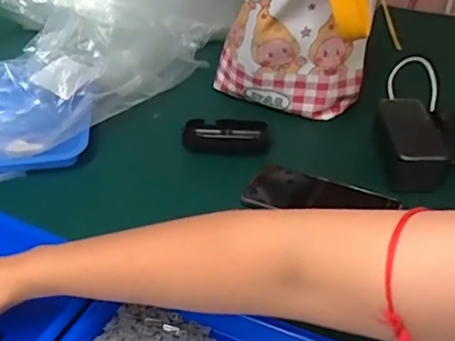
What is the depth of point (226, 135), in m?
0.675
